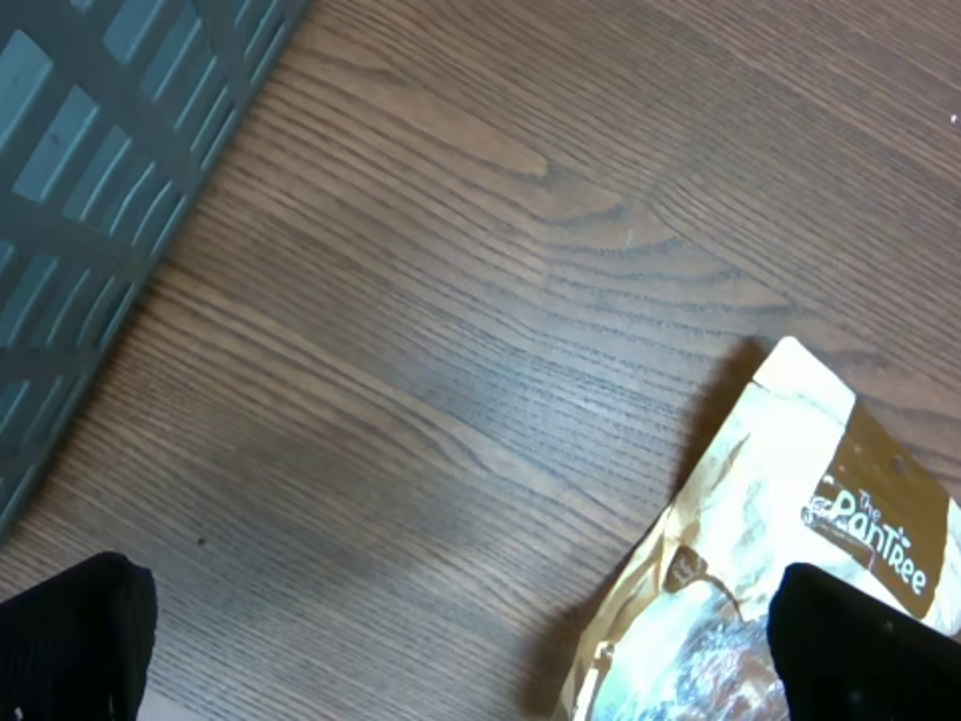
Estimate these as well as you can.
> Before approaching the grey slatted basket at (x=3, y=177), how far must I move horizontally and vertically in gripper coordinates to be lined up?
Left 3.7 inches and up 1.9 inches.
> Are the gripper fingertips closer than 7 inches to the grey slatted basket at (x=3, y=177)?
Yes.
